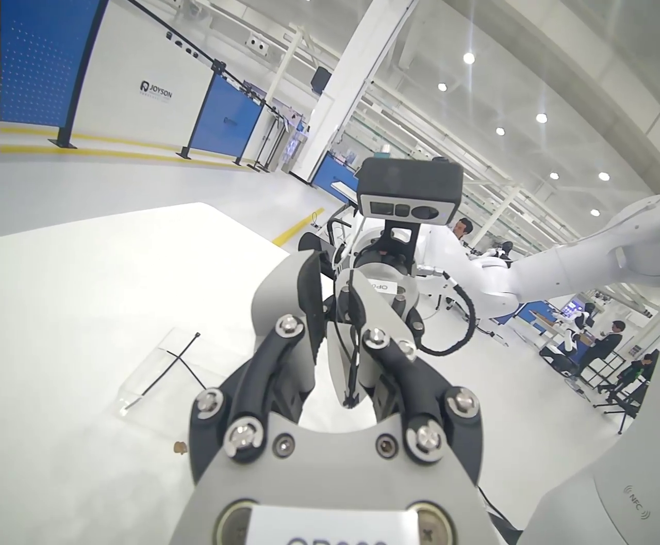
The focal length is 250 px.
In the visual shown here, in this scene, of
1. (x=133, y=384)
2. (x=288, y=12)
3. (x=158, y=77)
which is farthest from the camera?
(x=288, y=12)

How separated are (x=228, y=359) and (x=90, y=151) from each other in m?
2.597

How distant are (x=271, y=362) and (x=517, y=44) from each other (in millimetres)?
5304

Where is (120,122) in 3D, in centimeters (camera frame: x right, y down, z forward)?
(-191.2, -134.2, 205.9)

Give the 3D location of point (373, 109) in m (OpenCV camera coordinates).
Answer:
(0.780, -3.325, 4.914)

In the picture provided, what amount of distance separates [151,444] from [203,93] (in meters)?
3.536

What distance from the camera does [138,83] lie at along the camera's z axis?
1.995 metres

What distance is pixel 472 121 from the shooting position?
457.6 centimetres

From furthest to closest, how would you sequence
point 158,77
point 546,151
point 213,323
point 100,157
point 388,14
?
point 546,151 → point 388,14 → point 158,77 → point 100,157 → point 213,323

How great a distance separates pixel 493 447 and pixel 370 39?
495.0 centimetres

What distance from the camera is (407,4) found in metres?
3.112

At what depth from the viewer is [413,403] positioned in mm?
67

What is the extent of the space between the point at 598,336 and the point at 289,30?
7.644 m

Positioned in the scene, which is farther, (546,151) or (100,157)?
(546,151)

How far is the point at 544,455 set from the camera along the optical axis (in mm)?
1766

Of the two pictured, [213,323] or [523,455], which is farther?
[523,455]

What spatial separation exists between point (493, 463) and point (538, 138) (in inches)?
211.29

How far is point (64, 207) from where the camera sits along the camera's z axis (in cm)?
123.3

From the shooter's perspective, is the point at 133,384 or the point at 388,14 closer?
the point at 133,384

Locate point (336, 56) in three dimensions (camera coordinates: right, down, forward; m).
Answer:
(0.029, -3.760, 4.120)

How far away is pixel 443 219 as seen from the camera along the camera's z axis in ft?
0.559

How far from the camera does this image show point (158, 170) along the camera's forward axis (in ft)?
7.558

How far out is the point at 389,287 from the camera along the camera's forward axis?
0.205 metres
